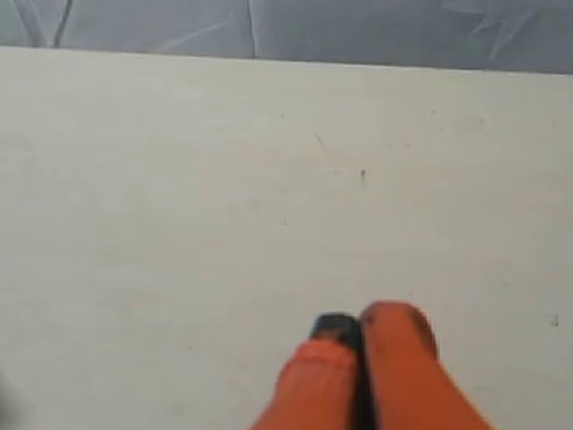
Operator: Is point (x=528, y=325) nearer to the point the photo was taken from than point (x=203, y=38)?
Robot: yes
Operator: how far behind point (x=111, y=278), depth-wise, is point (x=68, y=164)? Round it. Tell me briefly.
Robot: 0.10 meters behind.
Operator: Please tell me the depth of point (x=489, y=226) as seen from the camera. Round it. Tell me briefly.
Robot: Estimated at 0.50 meters.
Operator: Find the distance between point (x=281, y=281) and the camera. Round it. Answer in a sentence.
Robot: The camera is 0.47 meters from point (x=281, y=281).
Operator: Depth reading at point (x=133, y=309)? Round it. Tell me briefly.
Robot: Around 0.46 meters.
